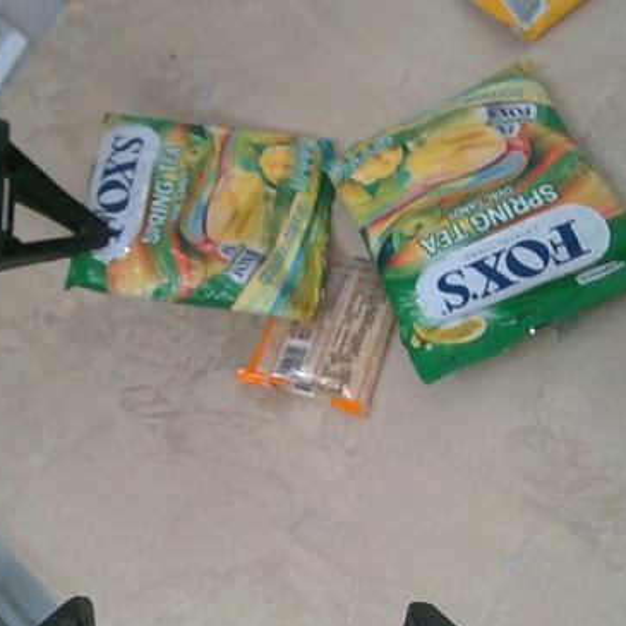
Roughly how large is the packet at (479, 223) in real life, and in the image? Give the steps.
Actual size ≈ 12.0 cm
Edges: (381, 272), (592, 167)
Size in the image = √((592 - 381)² + (272 - 167)²) = 236 px
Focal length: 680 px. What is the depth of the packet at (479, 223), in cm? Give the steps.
Depth = focal length · actual size / size in the image = 680 · 12.0 / 236 = 34.6 cm
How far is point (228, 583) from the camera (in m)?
0.383
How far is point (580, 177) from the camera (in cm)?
35.0
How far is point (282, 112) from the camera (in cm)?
47.8
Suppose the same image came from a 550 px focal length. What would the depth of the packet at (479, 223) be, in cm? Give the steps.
Depth = focal length · actual size / size in the image = 550 · 12.0 / 236 = 28.0 cm
